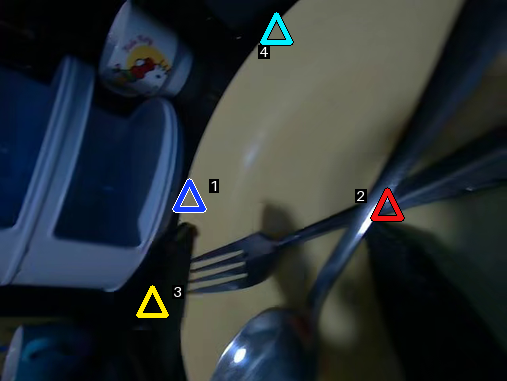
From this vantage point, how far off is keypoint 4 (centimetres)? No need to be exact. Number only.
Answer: 14
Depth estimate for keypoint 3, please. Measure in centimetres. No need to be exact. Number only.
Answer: 7
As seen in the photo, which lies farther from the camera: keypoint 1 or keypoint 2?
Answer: keypoint 1
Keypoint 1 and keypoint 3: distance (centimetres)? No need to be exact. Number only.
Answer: 12
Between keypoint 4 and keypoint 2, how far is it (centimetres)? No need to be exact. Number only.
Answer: 10
